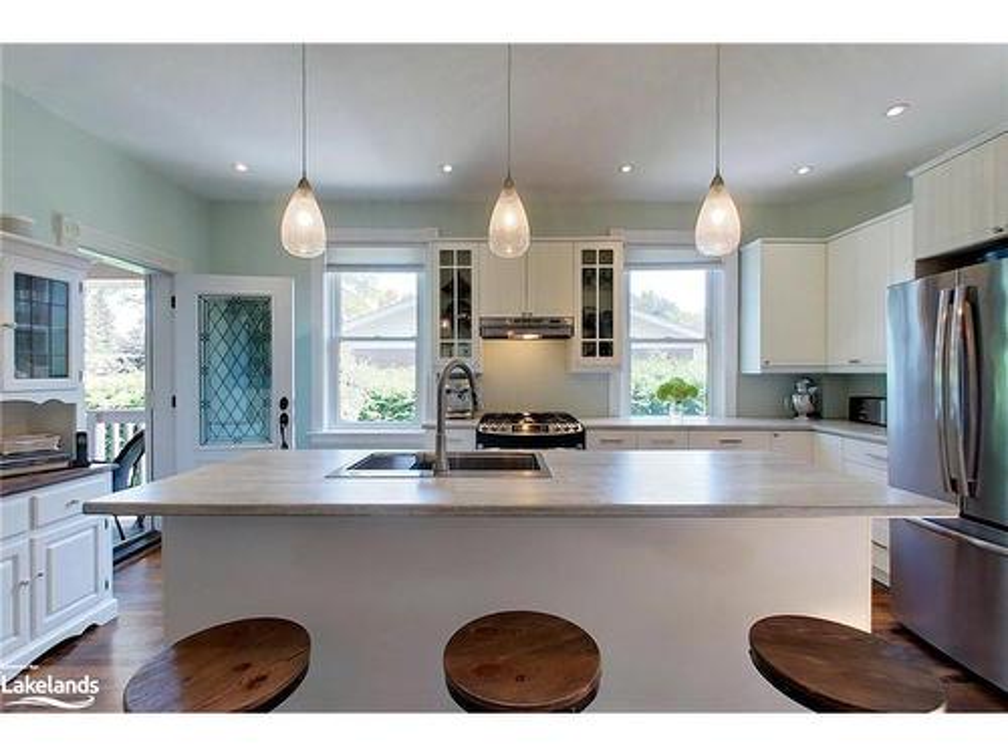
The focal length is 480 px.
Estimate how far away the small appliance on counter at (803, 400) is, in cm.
389.5
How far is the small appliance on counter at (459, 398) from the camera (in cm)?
389.6
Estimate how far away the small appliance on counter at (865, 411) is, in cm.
362.5
